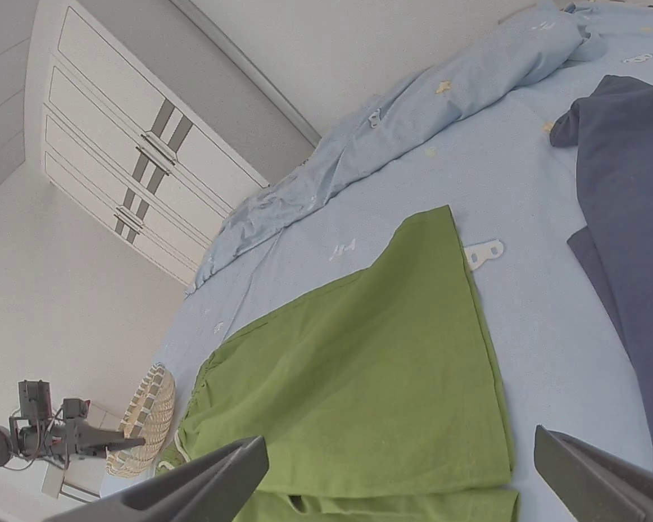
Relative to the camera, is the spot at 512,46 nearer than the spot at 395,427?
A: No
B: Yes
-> A: No
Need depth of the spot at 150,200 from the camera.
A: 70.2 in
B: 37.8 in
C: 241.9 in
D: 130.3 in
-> A: 70.2 in
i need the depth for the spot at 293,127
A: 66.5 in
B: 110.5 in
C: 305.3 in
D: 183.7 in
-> A: 66.5 in
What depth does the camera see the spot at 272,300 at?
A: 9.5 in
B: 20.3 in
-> B: 20.3 in
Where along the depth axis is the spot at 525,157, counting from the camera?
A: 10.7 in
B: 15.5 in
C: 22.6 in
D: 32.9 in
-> A: 10.7 in
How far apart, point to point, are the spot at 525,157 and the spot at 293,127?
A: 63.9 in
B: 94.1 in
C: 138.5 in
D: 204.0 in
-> A: 63.9 in
